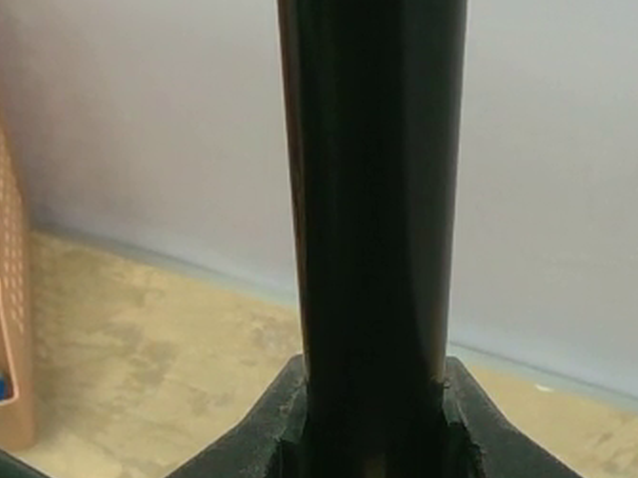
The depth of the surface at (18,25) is 0.71 meters.
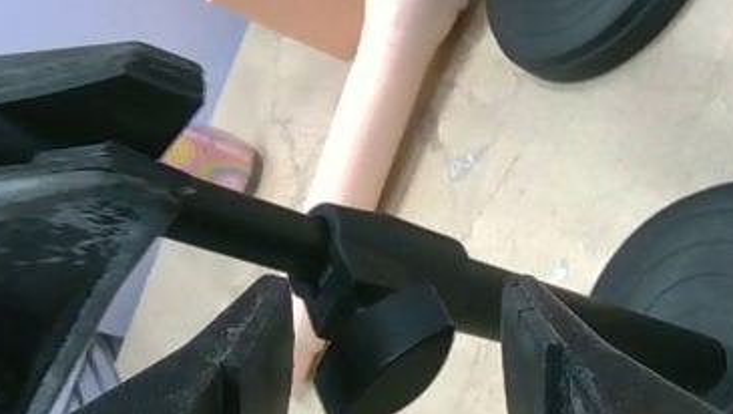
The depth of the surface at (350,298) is 0.16 meters.
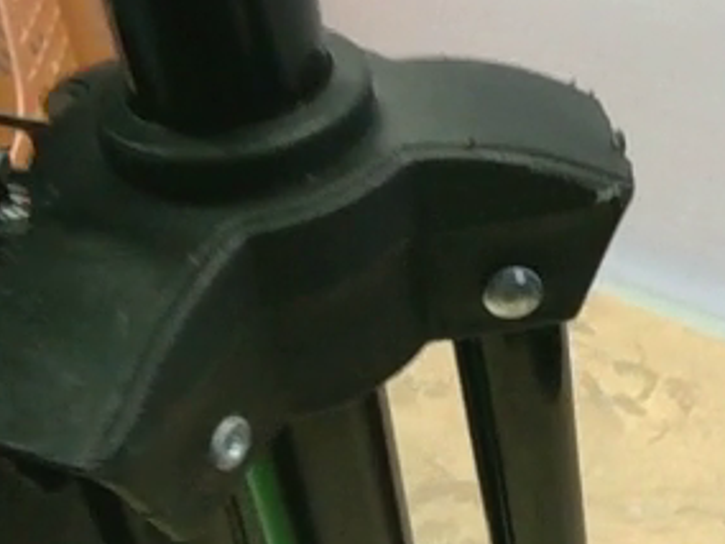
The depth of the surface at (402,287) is 0.11 meters.
